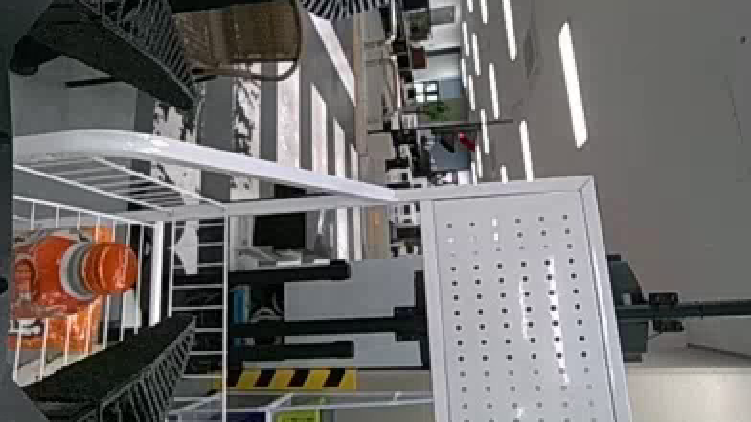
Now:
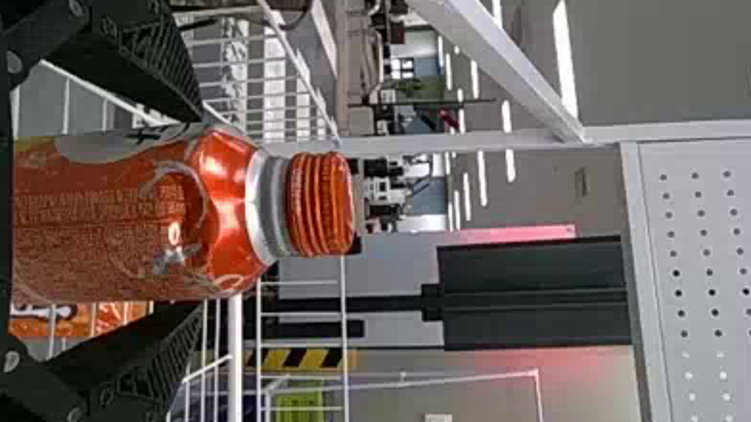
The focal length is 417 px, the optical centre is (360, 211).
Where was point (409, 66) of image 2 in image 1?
[432, 89]
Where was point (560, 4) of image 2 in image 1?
[564, 27]
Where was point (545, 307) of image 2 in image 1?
hidden
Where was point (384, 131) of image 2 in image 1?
[406, 155]
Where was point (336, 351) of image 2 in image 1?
[337, 372]
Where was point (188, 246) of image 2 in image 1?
[30, 292]
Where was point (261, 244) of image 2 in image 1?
[70, 289]
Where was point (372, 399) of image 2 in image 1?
[372, 419]
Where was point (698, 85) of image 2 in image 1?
[691, 103]
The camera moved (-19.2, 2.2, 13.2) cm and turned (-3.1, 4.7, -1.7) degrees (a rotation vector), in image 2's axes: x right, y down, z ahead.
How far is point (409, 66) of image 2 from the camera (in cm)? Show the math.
In image 1: (432, 89)
Lens distortion: small
With the camera's turn undone = (432, 89) rotated by (3.1, -4.7, 1.7) degrees = (402, 67)
Disparity in x = 402 - 409 = -7 px, too small to triangulate
Estimated depth ~ 1078.7 cm
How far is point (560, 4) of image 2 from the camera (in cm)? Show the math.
In image 1: (564, 27)
Lens distortion: small
With the camera's turn undone = (564, 27) rotated by (3.1, -4.7, 1.7) degrees = (533, 12)
Disparity in x = 533 - 560 = -27 px
Pixels from centre = 533 - 360 = 173 px
Depth = (focal length * move right - pixels from centre * move ahead) / disparity = (417 * (-19.2) - 173 * 13.2) / (-27) = (-8006.4 - 2283.6) / (-27) = -10290 / (-27) = 381.1 cm
